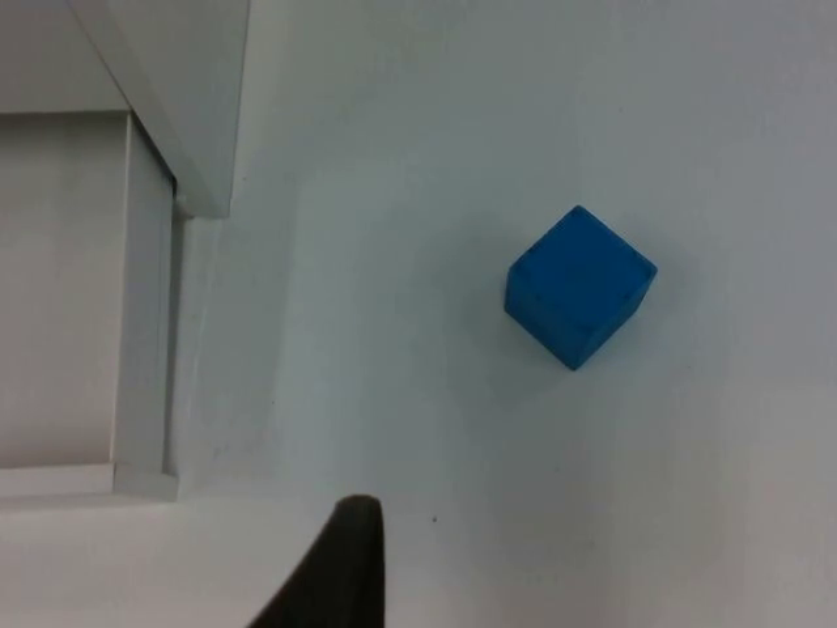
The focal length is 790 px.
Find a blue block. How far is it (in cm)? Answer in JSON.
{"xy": [582, 280], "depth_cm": 35.7}
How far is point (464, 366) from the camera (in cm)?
39.8
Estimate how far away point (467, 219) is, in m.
0.429
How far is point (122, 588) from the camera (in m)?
0.366
